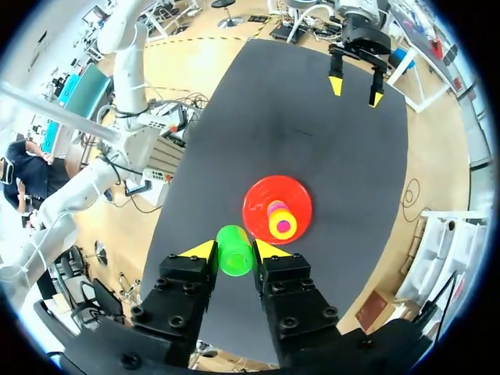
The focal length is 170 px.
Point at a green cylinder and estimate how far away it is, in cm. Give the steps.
Pixel: (233, 244)
Edges: (218, 252), (252, 248)
Apparent size = sqrt((252 - 218)**2 + (252 - 248)**2) = 34 px
Actual size ~ 2.3 cm
Distance = focal length * actual size / apparent size = 170 * 2.3 / 34 = 11.5 cm
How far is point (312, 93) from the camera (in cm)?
40.6
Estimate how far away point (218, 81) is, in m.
1.386
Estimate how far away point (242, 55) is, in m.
0.474
